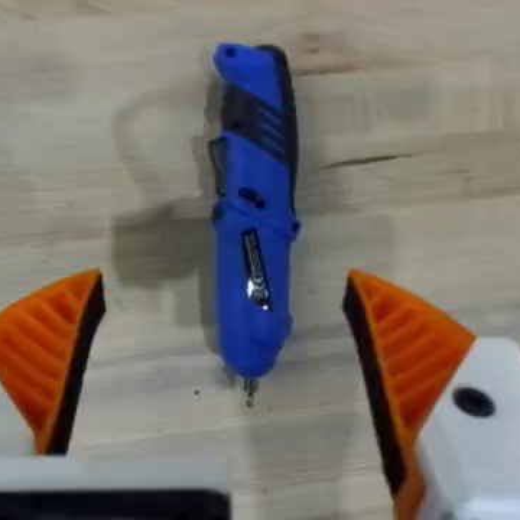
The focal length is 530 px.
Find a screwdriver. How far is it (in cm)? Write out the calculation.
Position in the image: (256, 217)
Edges: (250, 47), (259, 378)
Span in the image = sqrt((259 - 250)^2 + (378 - 47)^2) = 331 px
Actual span: about 20.3 cm
Distance from the camera = focal length * actual span / span in the image = 530 * 20.3 / 331 = 32.5 cm
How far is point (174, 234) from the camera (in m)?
0.354
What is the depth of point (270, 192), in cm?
31.4
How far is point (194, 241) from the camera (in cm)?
35.7
